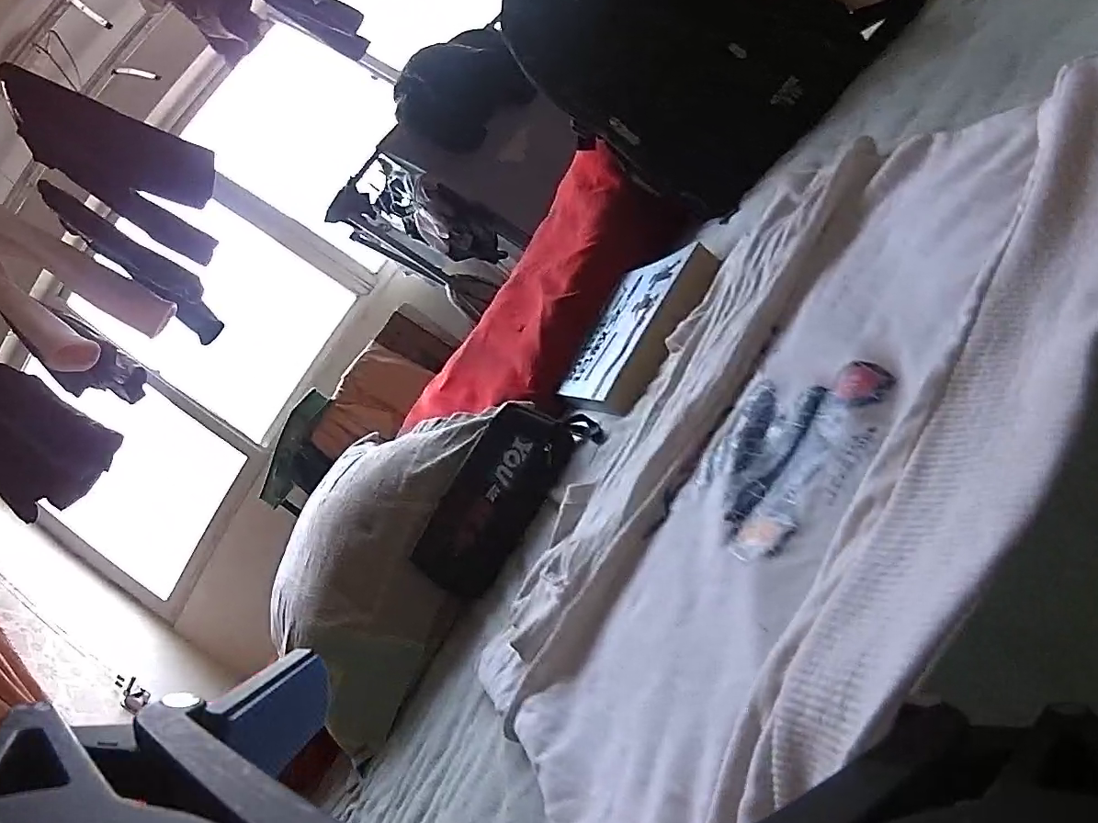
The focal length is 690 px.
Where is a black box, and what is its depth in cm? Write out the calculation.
Pixel: (485, 496)
Endpoints: (431, 580), (554, 415)
Size in the image = sqrt((554 - 431)**2 + (580 - 415)**2) = 206 px
Real size ~ 21.5 cm
Distance = focal length * real size / size in the image = 690 * 21.5 / 206 = 72.0 cm
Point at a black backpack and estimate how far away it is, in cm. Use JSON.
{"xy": [784, 93], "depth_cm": 63.5}
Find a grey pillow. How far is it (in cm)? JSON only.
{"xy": [366, 540], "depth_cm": 78.1}
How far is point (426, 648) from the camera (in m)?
0.722
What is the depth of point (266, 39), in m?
2.277
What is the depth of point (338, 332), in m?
2.530
